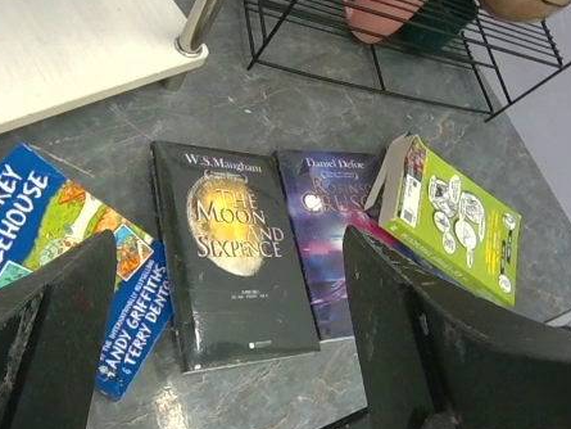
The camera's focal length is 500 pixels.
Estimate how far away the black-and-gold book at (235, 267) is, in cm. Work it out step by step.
Physical size ≈ 21.2 cm
Opposite edges: (215, 149), (251, 361)
Size in the image = √((251 − 215)² + (361 − 149)²) = 215 px
Distance from the camera = focal length × physical size ÷ size in the image = 500 × 21.2 ÷ 215 = 49.3 cm
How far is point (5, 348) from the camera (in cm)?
7.8
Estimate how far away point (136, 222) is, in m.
0.494
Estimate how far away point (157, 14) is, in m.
0.539
